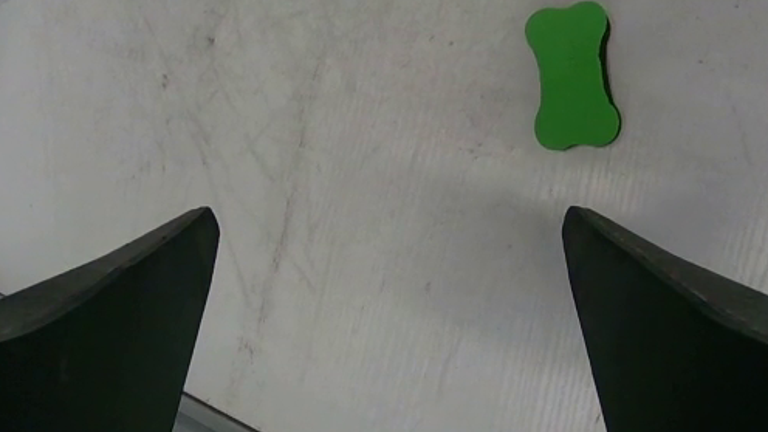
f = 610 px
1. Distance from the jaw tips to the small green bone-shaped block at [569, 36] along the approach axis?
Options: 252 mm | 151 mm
151 mm
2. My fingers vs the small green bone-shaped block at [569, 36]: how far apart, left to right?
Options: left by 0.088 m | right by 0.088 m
right by 0.088 m
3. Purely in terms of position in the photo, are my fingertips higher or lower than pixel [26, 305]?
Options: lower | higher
higher
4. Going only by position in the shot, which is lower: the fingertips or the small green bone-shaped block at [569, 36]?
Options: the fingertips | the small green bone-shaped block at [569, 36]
the fingertips
